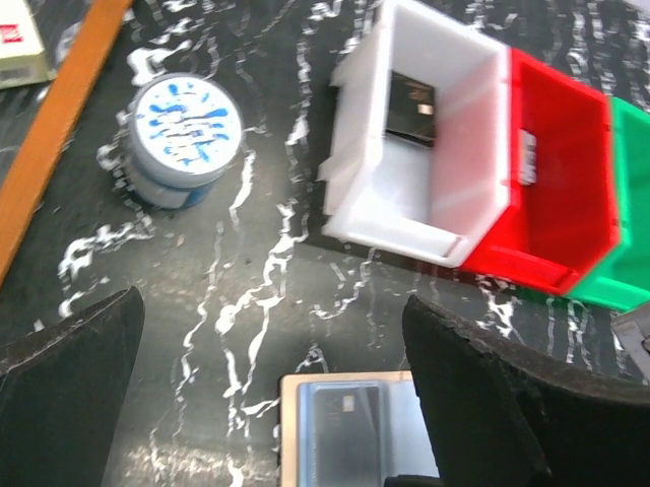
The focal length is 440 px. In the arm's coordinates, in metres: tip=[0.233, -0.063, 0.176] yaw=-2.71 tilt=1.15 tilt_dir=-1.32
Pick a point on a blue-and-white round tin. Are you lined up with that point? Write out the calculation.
Blue-and-white round tin: pixel (184, 139)
Going straight down, the gripper lands at: (183, 325)
Error right in the picture: about -0.017 m
Error up in the picture: about 0.099 m
Picture right, in the arm's axes = (cos(yaw), sin(yaw)) = (cos(-2.71), sin(-2.71)) = (-0.908, -0.418)
Picture up, in the arm's axes = (-sin(yaw), cos(yaw)) = (0.418, -0.908)
Move = error right * picture right + error up * picture up = -0.017 * (-0.908, -0.418) + 0.099 * (0.418, -0.908) = (0.057, -0.083) m
New position = tip + move = (0.233, -0.063) + (0.057, -0.083) = (0.290, -0.146) m
Length of the move = sqrt(0.057^2 + (-0.083)^2) = 0.101 m
Lined up (within 0.02 m)? 0.101 >= 0.02, so no
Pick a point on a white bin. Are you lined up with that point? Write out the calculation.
White bin: pixel (417, 198)
Going straight down, the gripper lands at: (183, 325)
Error right in the picture: about 0.198 m
Error up in the picture: about 0.115 m
Picture right, in the arm's axes = (cos(yaw), sin(yaw)) = (cos(-2.71), sin(-2.71)) = (-0.908, -0.418)
Picture up, in the arm's axes = (-sin(yaw), cos(yaw)) = (0.418, -0.908)
Move = error right * picture right + error up * picture up = 0.198 * (-0.908, -0.418) + 0.115 * (0.418, -0.908) = (-0.132, -0.187) m
New position = tip + move = (0.233, -0.063) + (-0.132, -0.187) = (0.101, -0.250) m
Length of the move = sqrt((-0.132)^2 + (-0.187)^2) = 0.229 m
Lined up (within 0.02 m)? 0.229 >= 0.02, so no
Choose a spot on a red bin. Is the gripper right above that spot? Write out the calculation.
Red bin: pixel (551, 237)
Going straight down, the gripper lands at: (183, 325)
Error right in the picture: about 0.331 m
Error up in the picture: about 0.086 m
Picture right, in the arm's axes = (cos(yaw), sin(yaw)) = (cos(-2.71), sin(-2.71)) = (-0.908, -0.418)
Picture up, in the arm's axes = (-sin(yaw), cos(yaw)) = (0.418, -0.908)
Move = error right * picture right + error up * picture up = 0.331 * (-0.908, -0.418) + 0.086 * (0.418, -0.908) = (-0.265, -0.216) m
New position = tip + move = (0.233, -0.063) + (-0.265, -0.216) = (-0.032, -0.279) m
Length of the move = sqrt((-0.265)^2 + (-0.216)^2) = 0.342 m
Lined up (within 0.02 m)? 0.342 >= 0.02, so no
